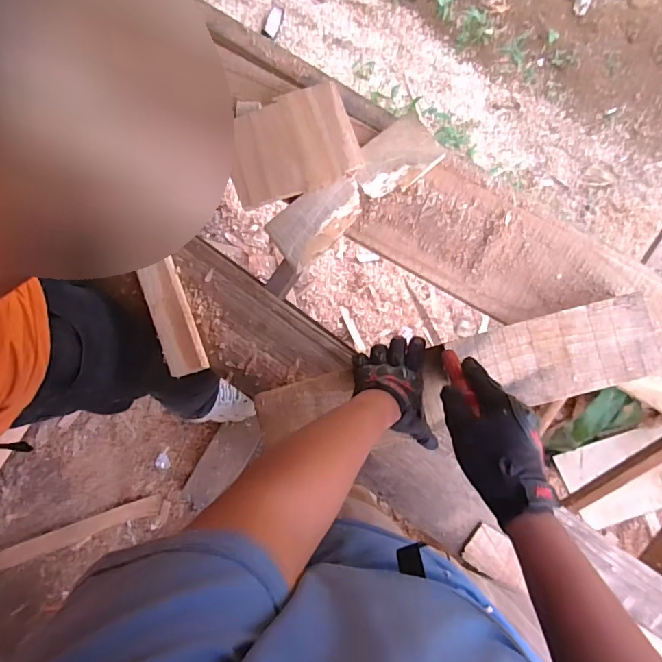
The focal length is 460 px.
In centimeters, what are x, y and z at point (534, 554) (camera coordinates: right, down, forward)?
(18.1, 19.9, 41.4)

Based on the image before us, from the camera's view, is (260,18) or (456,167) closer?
(456,167)

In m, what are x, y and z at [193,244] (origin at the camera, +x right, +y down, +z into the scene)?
(-0.219, -0.138, 0.739)

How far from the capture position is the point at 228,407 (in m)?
1.291

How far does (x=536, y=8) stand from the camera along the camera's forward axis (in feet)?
6.465

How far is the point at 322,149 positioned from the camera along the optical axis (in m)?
0.697

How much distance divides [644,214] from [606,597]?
2126 millimetres

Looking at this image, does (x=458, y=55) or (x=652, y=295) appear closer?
(x=652, y=295)

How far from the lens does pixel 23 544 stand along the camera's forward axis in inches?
54.90

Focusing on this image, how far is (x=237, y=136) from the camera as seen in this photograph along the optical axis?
69.5cm

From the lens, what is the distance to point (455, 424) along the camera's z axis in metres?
0.483

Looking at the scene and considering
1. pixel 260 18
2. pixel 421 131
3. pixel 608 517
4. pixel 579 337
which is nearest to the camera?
pixel 579 337

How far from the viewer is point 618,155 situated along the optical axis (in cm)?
206.3

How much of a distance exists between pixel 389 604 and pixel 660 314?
636mm

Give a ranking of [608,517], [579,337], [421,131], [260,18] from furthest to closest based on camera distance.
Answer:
[260,18] > [608,517] > [421,131] > [579,337]

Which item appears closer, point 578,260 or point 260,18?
point 578,260

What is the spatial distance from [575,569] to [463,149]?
1.868 m

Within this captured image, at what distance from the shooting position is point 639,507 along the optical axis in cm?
132.1

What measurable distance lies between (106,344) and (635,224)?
7.053 ft

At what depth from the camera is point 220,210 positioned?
135.8 centimetres

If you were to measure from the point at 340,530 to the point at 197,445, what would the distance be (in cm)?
90.9

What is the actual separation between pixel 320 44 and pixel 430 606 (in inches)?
84.28

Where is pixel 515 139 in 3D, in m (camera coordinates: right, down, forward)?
(0.817, -0.848, 2.051)
